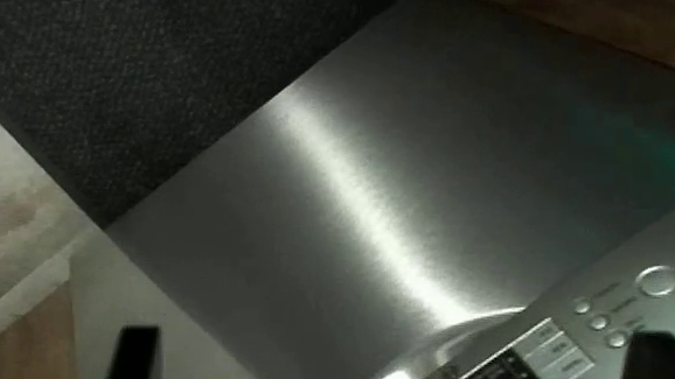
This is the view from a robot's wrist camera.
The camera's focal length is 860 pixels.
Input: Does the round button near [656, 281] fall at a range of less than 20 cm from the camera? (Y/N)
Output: N.
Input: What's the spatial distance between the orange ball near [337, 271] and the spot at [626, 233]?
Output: Orange ball not visible.
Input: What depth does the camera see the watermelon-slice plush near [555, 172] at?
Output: Not visible.
